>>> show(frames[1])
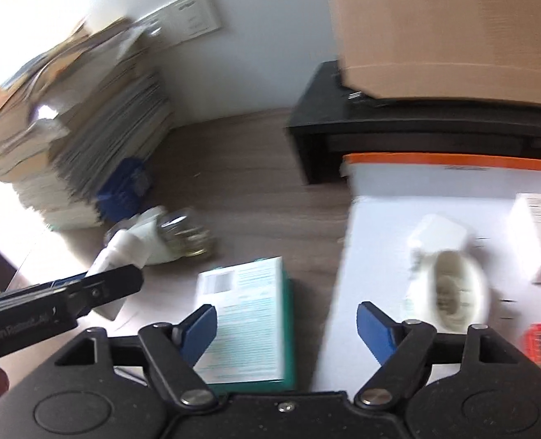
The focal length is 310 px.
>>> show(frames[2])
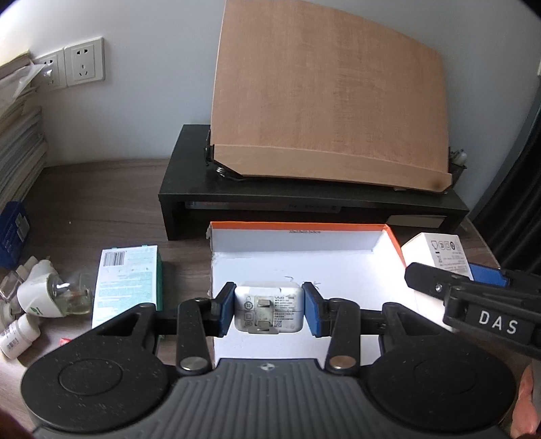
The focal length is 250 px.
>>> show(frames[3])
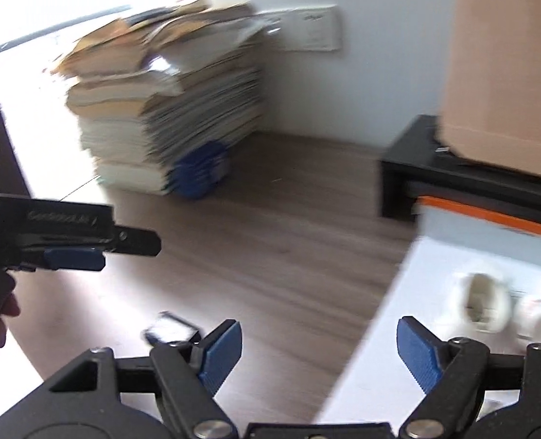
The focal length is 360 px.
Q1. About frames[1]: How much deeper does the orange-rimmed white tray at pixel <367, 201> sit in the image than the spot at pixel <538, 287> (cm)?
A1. By about 12.4 centimeters.

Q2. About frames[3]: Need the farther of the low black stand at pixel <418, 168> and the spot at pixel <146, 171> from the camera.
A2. The spot at pixel <146, 171>, it's more distant.

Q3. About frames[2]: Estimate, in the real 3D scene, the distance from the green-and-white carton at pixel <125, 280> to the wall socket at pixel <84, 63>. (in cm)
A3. My estimate is 38.8 centimeters.

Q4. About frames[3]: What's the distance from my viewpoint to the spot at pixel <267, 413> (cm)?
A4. 23.7 centimeters.

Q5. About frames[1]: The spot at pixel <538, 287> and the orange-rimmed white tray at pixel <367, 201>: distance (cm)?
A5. ~18.1 centimeters

